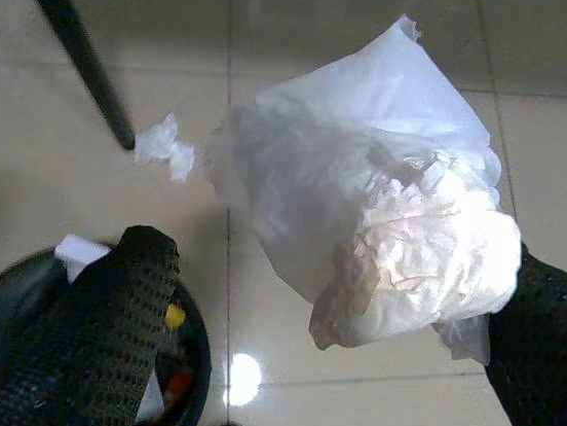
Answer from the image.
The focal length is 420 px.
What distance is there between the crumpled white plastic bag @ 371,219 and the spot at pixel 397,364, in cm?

67.0cm.

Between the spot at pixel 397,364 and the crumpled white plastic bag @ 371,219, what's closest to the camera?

The crumpled white plastic bag @ 371,219.

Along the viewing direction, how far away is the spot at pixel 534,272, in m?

0.072m.

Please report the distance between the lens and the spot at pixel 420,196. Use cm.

6.6cm.

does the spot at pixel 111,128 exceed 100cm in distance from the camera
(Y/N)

N.

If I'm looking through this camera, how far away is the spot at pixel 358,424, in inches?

25.1in.

